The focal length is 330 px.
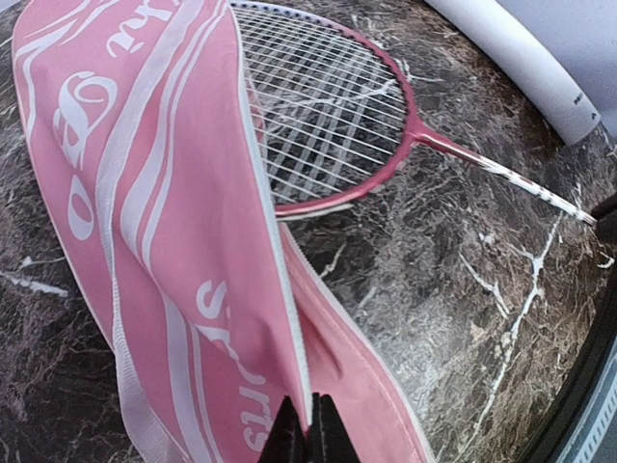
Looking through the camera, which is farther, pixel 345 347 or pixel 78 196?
pixel 78 196

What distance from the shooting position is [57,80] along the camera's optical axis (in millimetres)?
180

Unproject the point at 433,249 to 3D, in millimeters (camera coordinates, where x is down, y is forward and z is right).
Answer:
(12, 233, 99)

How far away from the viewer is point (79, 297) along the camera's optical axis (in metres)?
0.173

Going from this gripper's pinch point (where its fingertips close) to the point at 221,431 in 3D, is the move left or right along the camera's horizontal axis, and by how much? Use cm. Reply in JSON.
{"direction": "left", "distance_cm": 4.1}

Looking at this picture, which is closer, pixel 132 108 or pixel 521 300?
pixel 132 108

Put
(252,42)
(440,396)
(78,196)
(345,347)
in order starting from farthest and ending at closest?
1. (252,42)
2. (440,396)
3. (78,196)
4. (345,347)

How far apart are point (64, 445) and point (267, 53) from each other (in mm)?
335

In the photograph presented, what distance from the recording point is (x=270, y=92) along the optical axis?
0.809ft

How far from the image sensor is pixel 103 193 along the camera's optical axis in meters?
0.166

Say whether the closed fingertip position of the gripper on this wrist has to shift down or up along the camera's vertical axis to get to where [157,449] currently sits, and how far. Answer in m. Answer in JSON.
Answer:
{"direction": "down", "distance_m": 0.068}

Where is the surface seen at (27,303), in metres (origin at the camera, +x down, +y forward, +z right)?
(0.046, 0.162, -0.179)

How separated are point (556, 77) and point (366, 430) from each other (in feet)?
1.364

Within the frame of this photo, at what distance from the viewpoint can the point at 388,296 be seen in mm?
215

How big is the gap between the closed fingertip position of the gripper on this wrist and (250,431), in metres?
0.061

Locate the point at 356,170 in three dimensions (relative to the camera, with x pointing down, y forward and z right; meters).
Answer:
(-0.046, 0.239, 0.041)

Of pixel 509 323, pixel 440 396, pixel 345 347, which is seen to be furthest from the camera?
pixel 509 323

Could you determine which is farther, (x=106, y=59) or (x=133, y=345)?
(x=106, y=59)

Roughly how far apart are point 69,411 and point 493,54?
53.2 cm

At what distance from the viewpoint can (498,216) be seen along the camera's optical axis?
0.258m

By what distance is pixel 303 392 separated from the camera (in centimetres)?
7.9

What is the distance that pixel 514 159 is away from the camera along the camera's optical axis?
0.287m

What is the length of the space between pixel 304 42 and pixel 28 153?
25.5 centimetres

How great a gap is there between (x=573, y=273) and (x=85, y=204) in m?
0.429

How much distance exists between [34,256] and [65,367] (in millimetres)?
77

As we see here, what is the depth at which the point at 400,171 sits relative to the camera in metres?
0.248

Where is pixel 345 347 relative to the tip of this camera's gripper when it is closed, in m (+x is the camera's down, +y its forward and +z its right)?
(-0.002, 0.049, 0.018)
